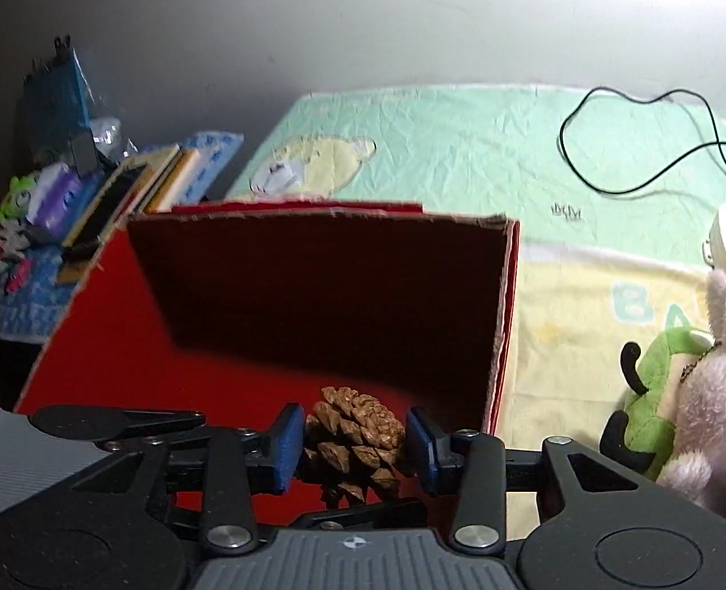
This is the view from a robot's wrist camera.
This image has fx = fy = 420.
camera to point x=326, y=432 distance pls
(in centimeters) I'd estimate 12.9 centimeters.
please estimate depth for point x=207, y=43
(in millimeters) Point x=207, y=43 sits about 539 millimeters away.
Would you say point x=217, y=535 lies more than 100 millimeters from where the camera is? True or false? false
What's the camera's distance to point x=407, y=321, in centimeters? It's 27.1 centimeters away.
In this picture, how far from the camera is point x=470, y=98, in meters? Roughly 0.486 meters.
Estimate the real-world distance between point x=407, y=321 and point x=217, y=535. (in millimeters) ~224 millimeters
